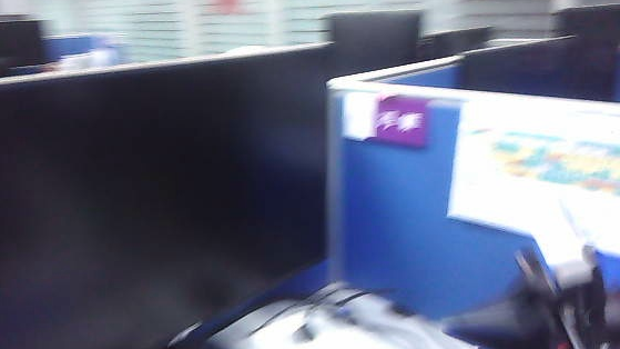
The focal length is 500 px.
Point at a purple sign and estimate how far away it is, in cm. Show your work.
Pixel: (402, 115)
Endpoints: (376, 117), (426, 123)
Span in pixels = √((426 - 376)² + (123 - 117)²) = 50 px
Actual span ≈ 9.2 cm
Distance = focal length · actual span / span in pixels = 500 · 9.2 / 50 = 92.0 cm
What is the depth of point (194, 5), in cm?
268.4
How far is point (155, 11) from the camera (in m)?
2.898
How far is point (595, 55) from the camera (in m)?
1.394
